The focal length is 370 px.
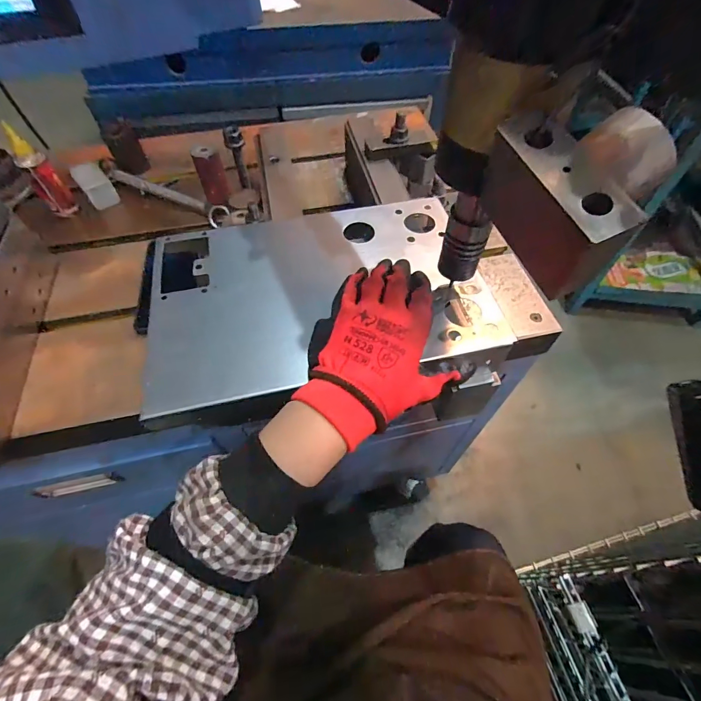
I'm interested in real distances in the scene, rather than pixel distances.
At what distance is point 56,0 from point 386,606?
0.922m

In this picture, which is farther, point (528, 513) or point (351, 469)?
point (528, 513)

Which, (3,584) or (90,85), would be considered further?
(3,584)

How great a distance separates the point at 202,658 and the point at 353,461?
0.610 metres

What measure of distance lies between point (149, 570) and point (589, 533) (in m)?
1.183

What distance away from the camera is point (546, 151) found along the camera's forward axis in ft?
0.515

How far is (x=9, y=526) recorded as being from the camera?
128.1cm

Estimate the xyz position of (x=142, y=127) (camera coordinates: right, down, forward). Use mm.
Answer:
(-589, -635, 1049)

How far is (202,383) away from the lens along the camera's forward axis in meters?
0.310

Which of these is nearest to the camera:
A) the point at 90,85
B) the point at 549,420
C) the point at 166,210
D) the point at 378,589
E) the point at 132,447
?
the point at 132,447

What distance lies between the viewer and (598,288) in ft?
4.411

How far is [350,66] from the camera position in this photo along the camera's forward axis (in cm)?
107.9

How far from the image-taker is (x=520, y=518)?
1069 mm

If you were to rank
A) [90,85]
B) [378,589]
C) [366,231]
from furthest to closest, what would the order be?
[90,85] > [378,589] > [366,231]

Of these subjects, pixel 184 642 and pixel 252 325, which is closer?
pixel 184 642

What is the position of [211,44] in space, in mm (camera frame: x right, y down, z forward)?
(-360, -795, 957)

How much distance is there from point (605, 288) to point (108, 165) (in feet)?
4.993

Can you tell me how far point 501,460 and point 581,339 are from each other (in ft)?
1.835

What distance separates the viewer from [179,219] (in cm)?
62.5

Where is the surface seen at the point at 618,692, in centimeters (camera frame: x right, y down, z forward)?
(36.1, 46.0, 50.7)

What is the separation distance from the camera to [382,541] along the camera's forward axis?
3.394 feet

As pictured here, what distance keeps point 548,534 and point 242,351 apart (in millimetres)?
1091

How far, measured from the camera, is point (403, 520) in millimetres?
1066
